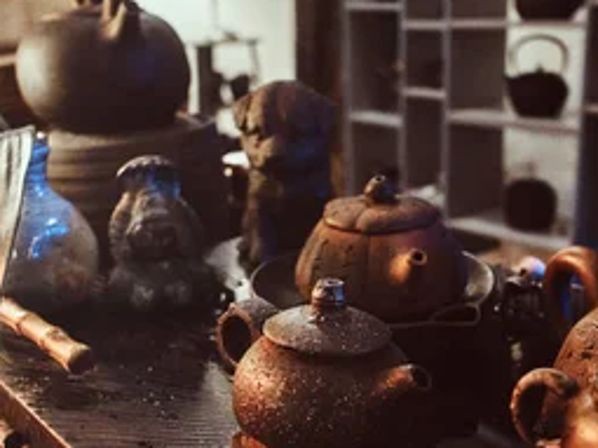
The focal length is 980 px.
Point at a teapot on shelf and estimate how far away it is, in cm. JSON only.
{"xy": [99, 36], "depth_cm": 78.4}
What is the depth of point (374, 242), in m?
0.568
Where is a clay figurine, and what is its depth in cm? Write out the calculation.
Position in the image: (284, 167)
Edges: (273, 256), (291, 83)
Size in pixels = √((291 - 273)² + (256 - 83)²) = 174 px
Actual size ≈ 13.8 cm
Distance from the camera = focal length · actual size / size in pixels = 980 · 13.8 / 174 = 77.7 cm
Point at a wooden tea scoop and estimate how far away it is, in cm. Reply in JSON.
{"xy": [31, 331], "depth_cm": 62.0}
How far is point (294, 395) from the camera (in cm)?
45.0
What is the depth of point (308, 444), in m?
0.453
